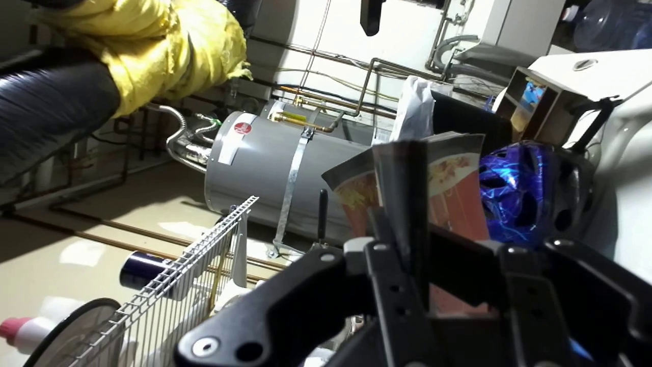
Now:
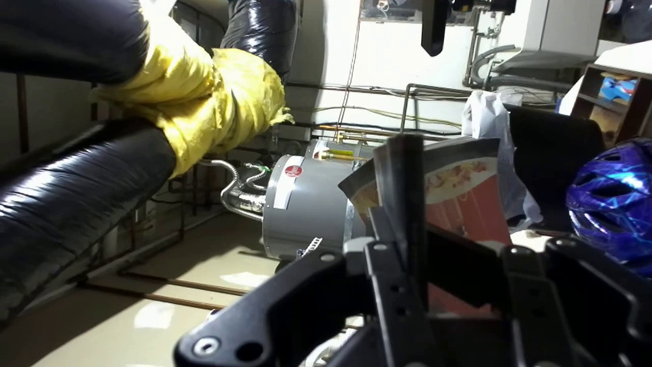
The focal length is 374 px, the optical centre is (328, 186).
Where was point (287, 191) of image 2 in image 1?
[234, 148]
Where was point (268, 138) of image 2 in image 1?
[227, 91]
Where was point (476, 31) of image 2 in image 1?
[445, 15]
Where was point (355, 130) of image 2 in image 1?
[315, 96]
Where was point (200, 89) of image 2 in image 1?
[153, 29]
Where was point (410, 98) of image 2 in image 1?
[373, 72]
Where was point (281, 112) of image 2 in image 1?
[240, 66]
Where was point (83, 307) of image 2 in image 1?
[6, 236]
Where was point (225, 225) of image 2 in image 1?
[172, 173]
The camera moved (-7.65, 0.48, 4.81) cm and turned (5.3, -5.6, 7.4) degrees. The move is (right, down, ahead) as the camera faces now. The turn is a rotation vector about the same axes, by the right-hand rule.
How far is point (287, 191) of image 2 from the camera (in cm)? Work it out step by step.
In image 1: (234, 148)
Lens distortion: small
With the camera's turn undone = (234, 148) rotated by (-5.3, 5.6, -7.4) degrees = (270, 193)
Disparity in x = 270 - 287 = -17 px
Pixels from centre = 270 - 328 = -58 px
Depth = (focal length * move right - pixels from centre * move ahead) / disparity = (374 * (-7.65) - (-58) * 4.81) / (-17) = (-2861.1 - (-278.98)) / (-17) = -2582.12 / (-17) = 151.9 cm
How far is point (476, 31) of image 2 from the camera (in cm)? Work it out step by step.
In image 1: (445, 15)
Lens distortion: small
With the camera's turn undone = (445, 15) rotated by (-5.3, 5.6, -7.4) degrees = (460, 35)
Disparity in x = 460 - 476 = -16 px
Pixels from centre = 460 - 328 = 132 px
Depth = (focal length * move right - pixels from centre * move ahead) / disparity = (374 * (-7.65) - 132 * 4.81) / (-16) = (-2861.1 - 634.92) / (-16) = -3496.02 / (-16) = 218.5 cm
